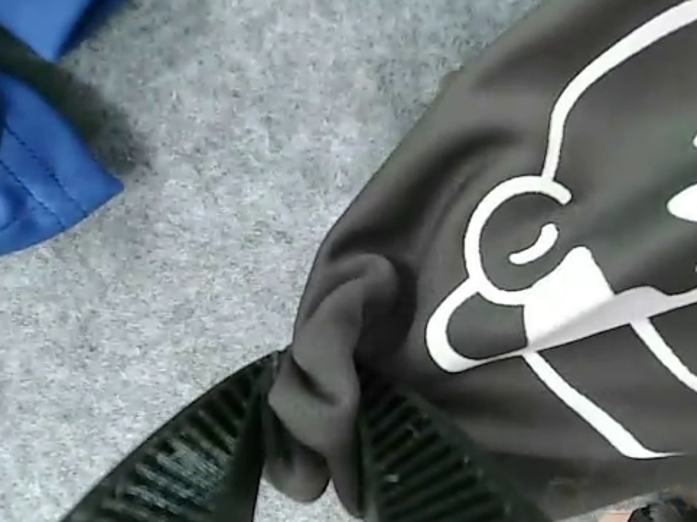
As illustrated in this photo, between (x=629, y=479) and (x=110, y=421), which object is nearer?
(x=629, y=479)

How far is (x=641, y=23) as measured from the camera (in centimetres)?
13.6

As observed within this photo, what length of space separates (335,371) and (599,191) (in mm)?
72

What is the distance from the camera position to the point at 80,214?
16.1 centimetres

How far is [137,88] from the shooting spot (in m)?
0.17

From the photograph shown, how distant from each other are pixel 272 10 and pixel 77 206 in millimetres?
67

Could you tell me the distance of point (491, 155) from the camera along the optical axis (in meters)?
0.15

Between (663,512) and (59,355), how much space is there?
177 millimetres

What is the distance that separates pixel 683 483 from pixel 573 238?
67 mm

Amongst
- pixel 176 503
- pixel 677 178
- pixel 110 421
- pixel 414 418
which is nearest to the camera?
pixel 176 503

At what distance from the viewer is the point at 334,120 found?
0.541 feet

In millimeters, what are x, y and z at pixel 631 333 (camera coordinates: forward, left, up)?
(150, -64, -17)

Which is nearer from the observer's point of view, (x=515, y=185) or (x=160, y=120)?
(x=515, y=185)

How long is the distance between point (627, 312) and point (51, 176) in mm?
138

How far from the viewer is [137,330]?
192 millimetres

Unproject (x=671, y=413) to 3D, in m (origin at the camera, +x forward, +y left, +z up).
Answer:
(0.153, -0.074, -0.035)

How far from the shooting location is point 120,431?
204 mm

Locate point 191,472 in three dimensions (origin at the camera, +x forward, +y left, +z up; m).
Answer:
(0.096, 0.023, -0.031)

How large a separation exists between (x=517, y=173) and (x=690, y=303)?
0.05 meters

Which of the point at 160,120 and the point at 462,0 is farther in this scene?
the point at 160,120

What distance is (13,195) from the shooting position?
158mm

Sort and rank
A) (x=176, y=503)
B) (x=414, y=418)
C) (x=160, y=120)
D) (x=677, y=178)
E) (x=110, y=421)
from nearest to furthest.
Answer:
(x=176, y=503), (x=414, y=418), (x=677, y=178), (x=160, y=120), (x=110, y=421)

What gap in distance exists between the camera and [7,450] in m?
0.21
